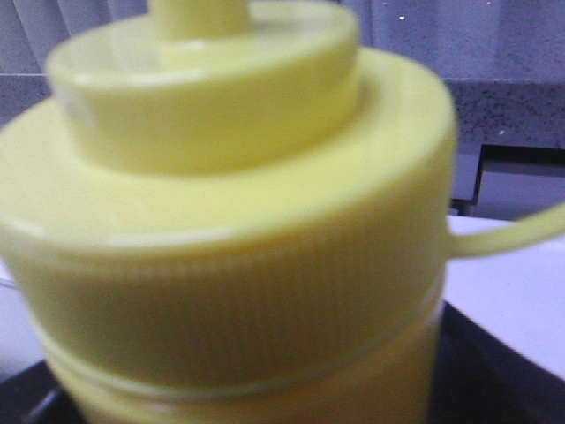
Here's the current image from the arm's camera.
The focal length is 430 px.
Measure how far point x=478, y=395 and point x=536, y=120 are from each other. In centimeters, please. They're about 21.6 cm apart.
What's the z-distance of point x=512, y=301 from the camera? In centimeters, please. Roughly 23.4 cm from the viewpoint.
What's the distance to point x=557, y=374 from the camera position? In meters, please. Its depth is about 0.197 m.
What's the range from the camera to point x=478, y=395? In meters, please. It's roughly 0.077 m from the lens.
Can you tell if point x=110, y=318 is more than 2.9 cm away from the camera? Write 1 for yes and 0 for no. 1
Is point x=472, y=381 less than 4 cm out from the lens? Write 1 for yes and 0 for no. 0
